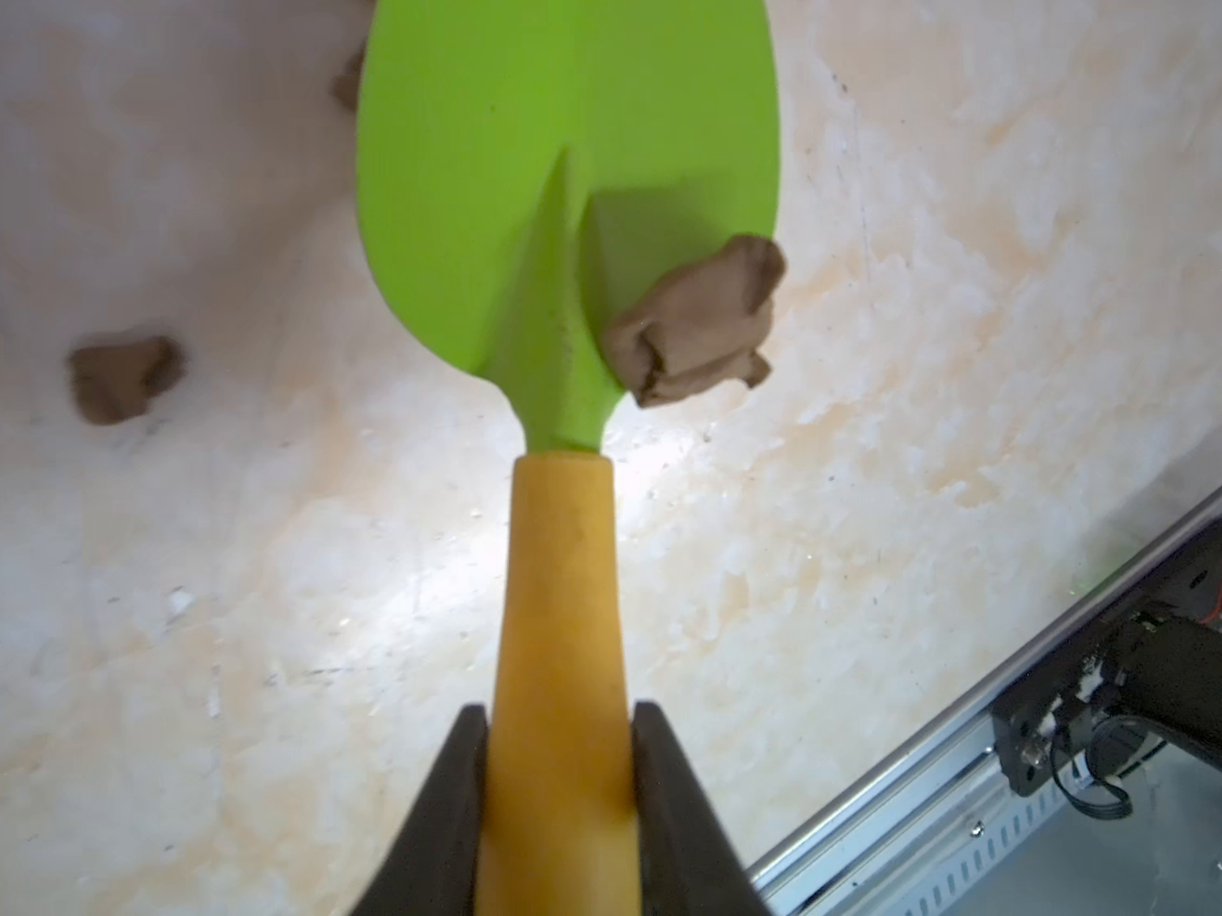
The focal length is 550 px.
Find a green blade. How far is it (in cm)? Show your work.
Pixel: (572, 112)
Edge pixels: (358, 197), (776, 197)
Size in the image = 776 - 358 = 418 px
Physical size ≈ 7.3 cm
Distance = focal length * physical size / size in the image = 550 * 7.3 / 418 = 9.6 cm
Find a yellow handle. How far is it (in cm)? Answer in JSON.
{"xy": [561, 823], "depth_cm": 6.9}
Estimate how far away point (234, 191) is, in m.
0.138
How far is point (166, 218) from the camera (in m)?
0.135
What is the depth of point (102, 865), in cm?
16.5
